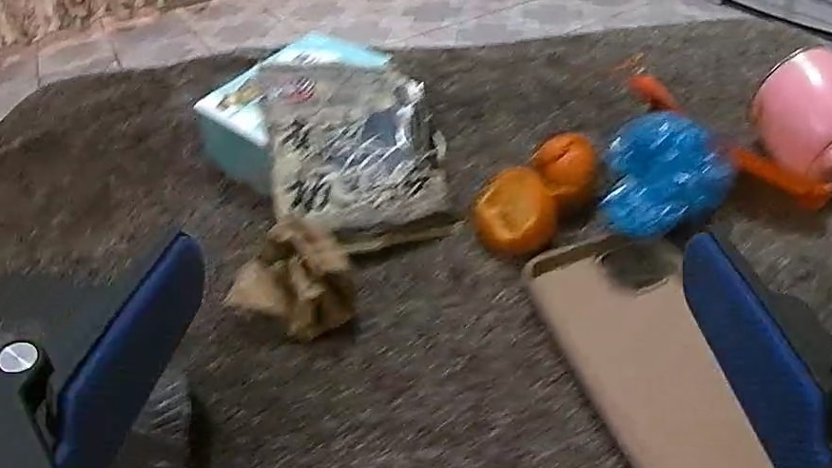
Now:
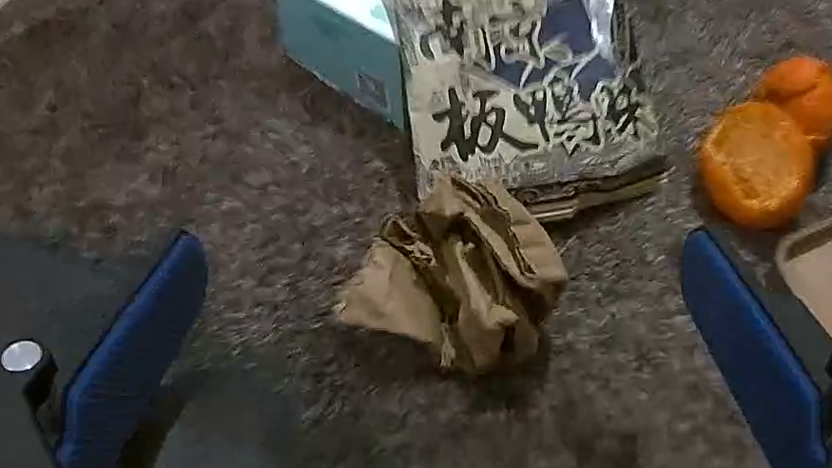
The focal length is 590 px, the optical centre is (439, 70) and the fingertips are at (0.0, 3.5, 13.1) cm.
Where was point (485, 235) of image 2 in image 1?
[303, 249]
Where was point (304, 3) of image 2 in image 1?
[213, 125]
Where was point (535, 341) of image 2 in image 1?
[346, 318]
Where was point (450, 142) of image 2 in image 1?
[296, 204]
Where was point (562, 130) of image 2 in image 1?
[370, 195]
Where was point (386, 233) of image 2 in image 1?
[259, 256]
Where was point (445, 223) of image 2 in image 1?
[285, 246]
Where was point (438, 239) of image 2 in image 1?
[283, 256]
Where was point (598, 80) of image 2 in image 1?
[399, 162]
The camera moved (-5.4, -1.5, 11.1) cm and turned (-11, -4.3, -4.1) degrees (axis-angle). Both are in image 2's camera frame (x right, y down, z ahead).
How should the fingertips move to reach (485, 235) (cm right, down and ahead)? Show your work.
In image 1: (303, 249)
Lens distortion: too large to triangulate
Depth ≈ 13.6 cm
Right of the camera = (x - centre x) * depth / focal length = (485 - 439) * 13.6 / 590 = 1.1 cm
Down from the camera = (y - centre y) * depth / focal length = (235 - 70) * 13.6 / 590 = 3.8 cm
From the fingertips = (right, down, depth) - fingertips = (1.1, 3.8, 13.6) - (0.0, 3.5, 13.1) = (1.1, 0.3, 0.5) cm
Between the fingers? yes
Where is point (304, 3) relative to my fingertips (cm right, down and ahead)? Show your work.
In image 1: (213, 125)
Lens distortion: too large to triangulate
Depth ≈ 21.9 cm
Right of the camera = (x - centre x) * depth / focal length = (304 - 439) * 21.9 / 590 = -5.0 cm
Down from the camera = (y - centre y) * depth / focal length = (3 - 70) * 21.9 / 590 = -2.5 cm
From the fingertips = (right, down, depth) - fingertips = (-5.0, -2.5, 21.9) - (0.0, 3.5, 13.1) = (-5.0, -6.0, 8.8) cm
Between the fingers? no
